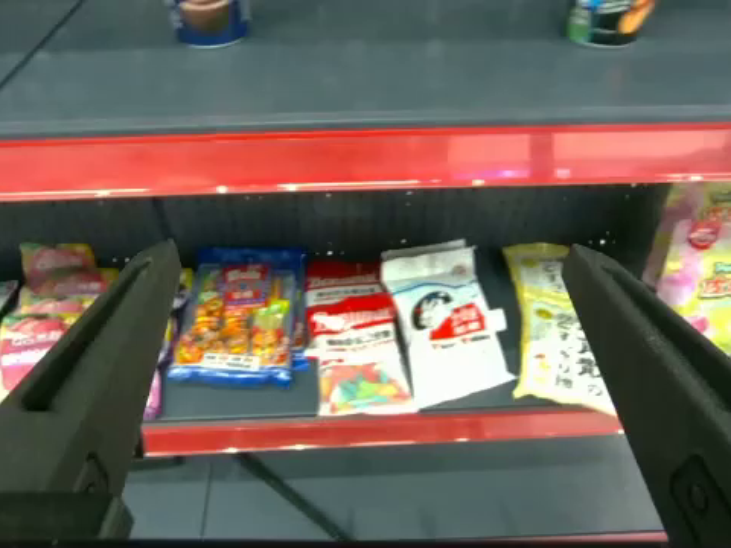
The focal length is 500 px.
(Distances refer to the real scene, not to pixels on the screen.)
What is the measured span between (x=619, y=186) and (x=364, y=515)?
0.718 metres

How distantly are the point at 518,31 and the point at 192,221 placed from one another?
1.700 ft

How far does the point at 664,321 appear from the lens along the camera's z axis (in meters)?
0.102

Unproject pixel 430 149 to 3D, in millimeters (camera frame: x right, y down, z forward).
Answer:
(43, -83, 340)

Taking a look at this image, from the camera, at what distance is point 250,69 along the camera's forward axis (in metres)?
0.393

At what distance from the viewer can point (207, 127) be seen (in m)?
0.328

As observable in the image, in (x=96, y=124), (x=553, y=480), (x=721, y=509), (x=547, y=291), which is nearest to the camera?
(x=721, y=509)

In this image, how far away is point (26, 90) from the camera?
36.6 cm

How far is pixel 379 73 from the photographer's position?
0.390 metres

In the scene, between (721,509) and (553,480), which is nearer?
(721,509)

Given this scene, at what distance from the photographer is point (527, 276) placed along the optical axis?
0.786 meters

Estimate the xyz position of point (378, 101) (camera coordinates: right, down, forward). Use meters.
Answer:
(0.009, -0.123, 0.358)

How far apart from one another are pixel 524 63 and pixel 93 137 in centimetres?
33.2

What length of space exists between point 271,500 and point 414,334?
496 millimetres

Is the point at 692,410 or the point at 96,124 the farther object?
the point at 96,124

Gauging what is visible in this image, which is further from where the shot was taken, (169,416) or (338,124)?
(169,416)

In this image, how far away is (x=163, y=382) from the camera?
639 mm

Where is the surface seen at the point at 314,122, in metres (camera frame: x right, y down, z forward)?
(-0.035, -0.101, 0.334)

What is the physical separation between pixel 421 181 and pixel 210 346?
422 mm

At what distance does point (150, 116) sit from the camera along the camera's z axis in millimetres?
336

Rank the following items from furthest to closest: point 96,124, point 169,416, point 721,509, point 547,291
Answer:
point 547,291 > point 169,416 > point 96,124 > point 721,509

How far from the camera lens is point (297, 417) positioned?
62.0 cm
